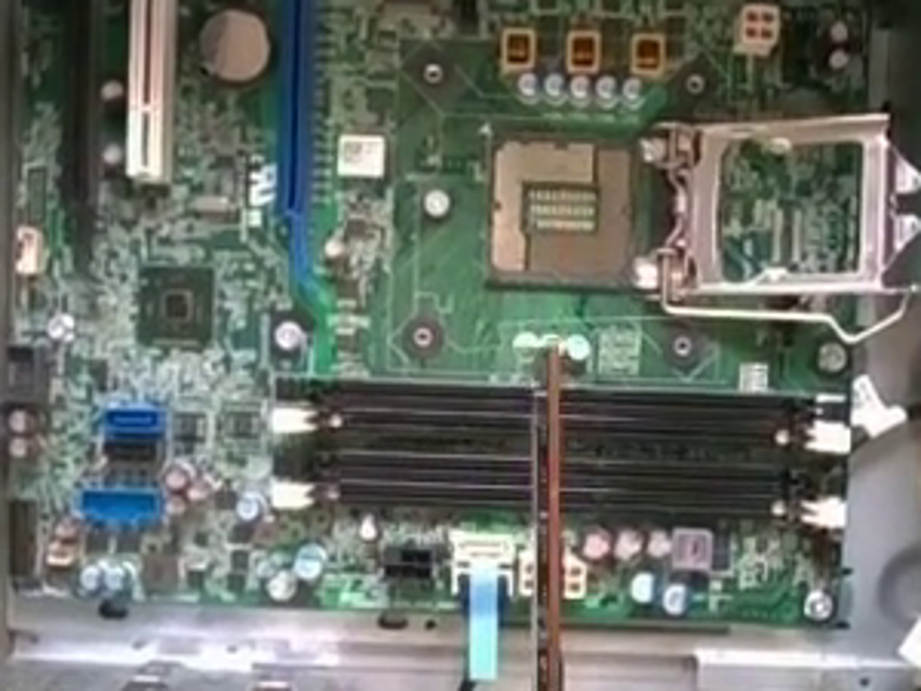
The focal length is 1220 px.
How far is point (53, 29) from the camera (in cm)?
34.7
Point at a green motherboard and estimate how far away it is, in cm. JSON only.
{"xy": [354, 59], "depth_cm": 34.8}
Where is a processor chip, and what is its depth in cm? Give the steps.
Pixel: (560, 228)
Edge pixels: (561, 142), (561, 284)
Apparent size = 284 - 142 = 142 px
True size ≈ 4.0 cm
Depth = focal length * true size / apparent size = 1220 * 4.0 / 142 = 34.4 cm
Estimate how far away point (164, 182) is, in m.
0.349
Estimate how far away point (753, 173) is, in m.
0.348
